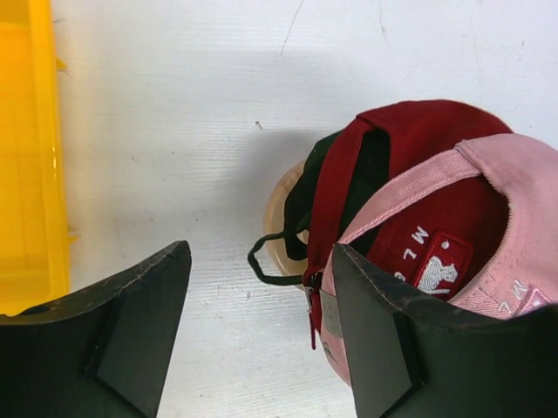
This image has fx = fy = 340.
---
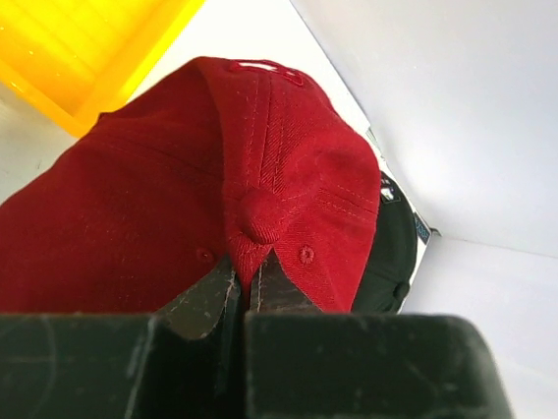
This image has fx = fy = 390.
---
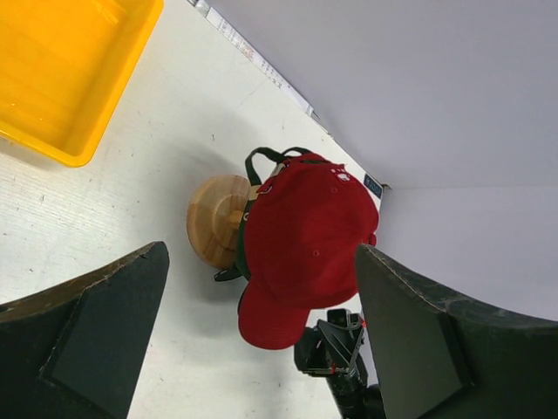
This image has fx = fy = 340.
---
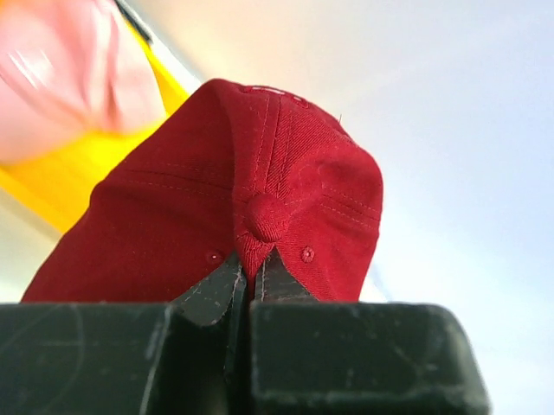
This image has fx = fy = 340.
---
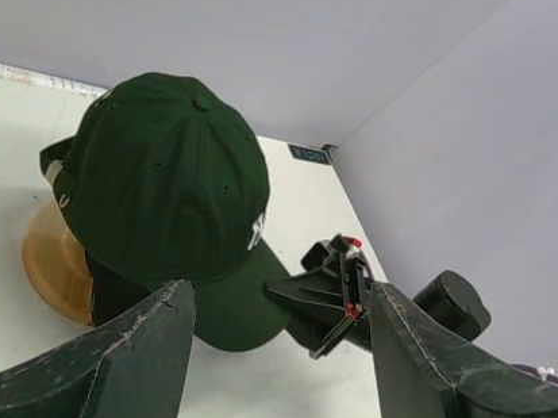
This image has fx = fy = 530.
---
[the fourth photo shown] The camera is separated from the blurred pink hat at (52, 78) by 360 mm.
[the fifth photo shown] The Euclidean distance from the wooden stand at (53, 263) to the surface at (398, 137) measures 695 mm.
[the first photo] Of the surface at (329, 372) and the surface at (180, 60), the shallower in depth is the surface at (180, 60).
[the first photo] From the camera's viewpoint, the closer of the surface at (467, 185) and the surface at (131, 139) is the surface at (467, 185).
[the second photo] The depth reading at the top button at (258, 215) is 116 mm.
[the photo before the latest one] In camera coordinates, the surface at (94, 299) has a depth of 136 mm.
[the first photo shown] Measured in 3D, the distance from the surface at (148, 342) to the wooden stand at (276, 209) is 251 mm.
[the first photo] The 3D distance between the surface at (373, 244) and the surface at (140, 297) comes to 98 mm.
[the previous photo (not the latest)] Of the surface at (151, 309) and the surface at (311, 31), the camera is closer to the surface at (151, 309).
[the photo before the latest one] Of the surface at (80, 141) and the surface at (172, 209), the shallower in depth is the surface at (172, 209).
